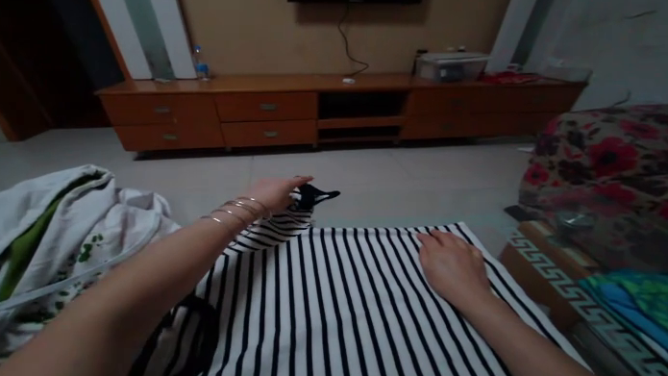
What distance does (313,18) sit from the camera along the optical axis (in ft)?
5.341

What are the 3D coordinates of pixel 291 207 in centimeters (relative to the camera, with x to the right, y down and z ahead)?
(-7.7, 4.5, 54.0)

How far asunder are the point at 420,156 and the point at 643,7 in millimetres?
1308

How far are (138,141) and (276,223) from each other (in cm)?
154.2

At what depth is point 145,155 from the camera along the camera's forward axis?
5.821ft

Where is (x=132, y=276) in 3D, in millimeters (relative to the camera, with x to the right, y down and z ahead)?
(-163, 95, 237)

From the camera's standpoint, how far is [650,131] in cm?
83.0

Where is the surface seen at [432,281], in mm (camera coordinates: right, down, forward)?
(126, 159, 394)

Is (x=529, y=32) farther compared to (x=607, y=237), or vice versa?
(x=529, y=32)

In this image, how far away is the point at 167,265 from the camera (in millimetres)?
264

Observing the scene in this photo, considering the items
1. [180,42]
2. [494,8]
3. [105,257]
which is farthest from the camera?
[494,8]

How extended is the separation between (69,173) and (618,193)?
118.9 centimetres

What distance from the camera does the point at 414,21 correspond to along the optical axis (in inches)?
68.64

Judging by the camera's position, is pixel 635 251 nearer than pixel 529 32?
Yes

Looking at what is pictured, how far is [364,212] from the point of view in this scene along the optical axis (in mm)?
1845

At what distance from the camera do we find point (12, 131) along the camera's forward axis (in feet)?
6.248

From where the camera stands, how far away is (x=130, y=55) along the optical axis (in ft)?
5.002

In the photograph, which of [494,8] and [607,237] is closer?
[607,237]

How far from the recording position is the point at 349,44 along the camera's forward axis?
1760 millimetres

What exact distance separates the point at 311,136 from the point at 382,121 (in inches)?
16.07

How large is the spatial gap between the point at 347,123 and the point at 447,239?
1320mm

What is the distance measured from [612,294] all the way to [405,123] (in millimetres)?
1511

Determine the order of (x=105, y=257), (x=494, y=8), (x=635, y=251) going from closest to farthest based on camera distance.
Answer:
(x=105, y=257)
(x=635, y=251)
(x=494, y=8)
